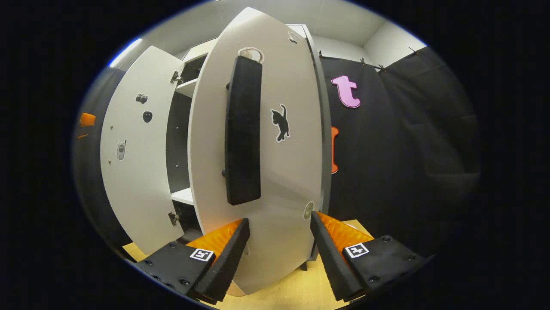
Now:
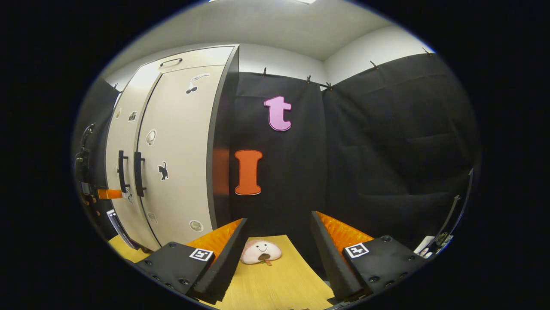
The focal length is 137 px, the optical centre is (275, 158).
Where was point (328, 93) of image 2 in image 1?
[383, 74]
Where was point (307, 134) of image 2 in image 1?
[376, 112]
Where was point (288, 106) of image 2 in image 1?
[354, 85]
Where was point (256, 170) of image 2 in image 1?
[333, 147]
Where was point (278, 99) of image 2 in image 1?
[343, 78]
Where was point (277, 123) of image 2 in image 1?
[348, 100]
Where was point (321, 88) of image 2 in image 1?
[376, 70]
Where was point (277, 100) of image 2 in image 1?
[342, 79]
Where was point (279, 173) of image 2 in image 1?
[357, 151]
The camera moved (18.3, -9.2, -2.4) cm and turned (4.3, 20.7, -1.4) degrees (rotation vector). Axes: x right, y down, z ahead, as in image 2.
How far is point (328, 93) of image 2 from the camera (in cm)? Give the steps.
Same point in image 1: (383, 74)
Lens distortion: too large to triangulate
Depth by eye ≈ 108.5 cm
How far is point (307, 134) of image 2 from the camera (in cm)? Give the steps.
Same point in image 1: (376, 112)
Lens distortion: too large to triangulate
Depth by eye ≈ 98.8 cm
